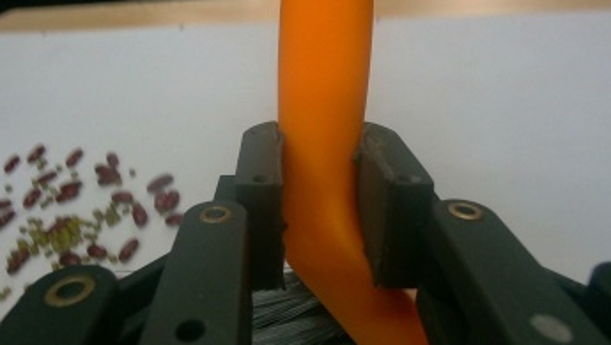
(1) Check: the brush handle @ (324, 80) nearer than 6.7 cm to camera?
Solution: no
(2) Check: the spot at pixel (585, 75) nearer than 20 cm to camera?
Solution: no
(3) Check: the spot at pixel (307, 130) nearer than 5 cm to camera?
Solution: no
(4) Check: the spot at pixel (509, 153) nearer than 40 cm to camera?
Solution: yes
(5) Check: the spot at pixel (436, 108) nearer than 20 cm to camera?
Solution: no
(6) Check: the spot at pixel (291, 108) nearer than 20 cm to camera?
Solution: yes
